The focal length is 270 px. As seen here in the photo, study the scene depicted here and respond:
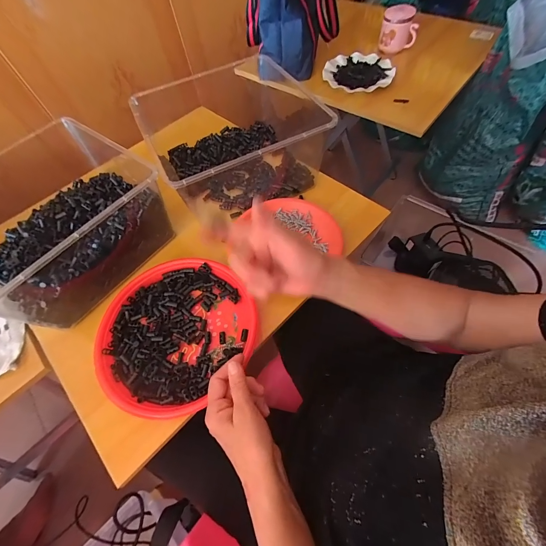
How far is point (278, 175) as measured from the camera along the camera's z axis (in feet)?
1.92

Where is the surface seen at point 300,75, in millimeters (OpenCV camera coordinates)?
(79, -574, 798)

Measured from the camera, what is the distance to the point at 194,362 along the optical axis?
40.7 centimetres

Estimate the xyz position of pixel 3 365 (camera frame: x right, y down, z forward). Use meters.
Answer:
(-0.412, 0.142, 0.419)

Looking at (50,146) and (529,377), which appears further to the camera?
(50,146)

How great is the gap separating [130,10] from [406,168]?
1.07m

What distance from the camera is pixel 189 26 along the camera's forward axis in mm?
839

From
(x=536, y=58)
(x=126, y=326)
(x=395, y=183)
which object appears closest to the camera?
(x=126, y=326)

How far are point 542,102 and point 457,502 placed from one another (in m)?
0.87

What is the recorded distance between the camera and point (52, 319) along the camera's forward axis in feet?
1.34

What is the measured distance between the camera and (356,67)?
27.49 inches

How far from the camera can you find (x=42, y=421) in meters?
0.84

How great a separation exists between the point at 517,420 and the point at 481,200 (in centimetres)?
95.9

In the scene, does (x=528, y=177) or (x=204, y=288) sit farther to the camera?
(x=528, y=177)

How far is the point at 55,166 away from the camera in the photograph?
2.728 ft

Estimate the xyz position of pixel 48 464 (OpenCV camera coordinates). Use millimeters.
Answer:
(-623, 530, 761)

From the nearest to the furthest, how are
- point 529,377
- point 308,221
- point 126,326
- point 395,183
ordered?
point 529,377
point 126,326
point 308,221
point 395,183

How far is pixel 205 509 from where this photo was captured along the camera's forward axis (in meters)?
0.45

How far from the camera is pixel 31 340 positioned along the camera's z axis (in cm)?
44.0

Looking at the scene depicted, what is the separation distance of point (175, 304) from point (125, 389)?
0.450 feet

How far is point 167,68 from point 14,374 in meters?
1.00

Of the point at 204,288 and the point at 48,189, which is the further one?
the point at 48,189

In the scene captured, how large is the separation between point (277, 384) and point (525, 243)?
0.98 metres
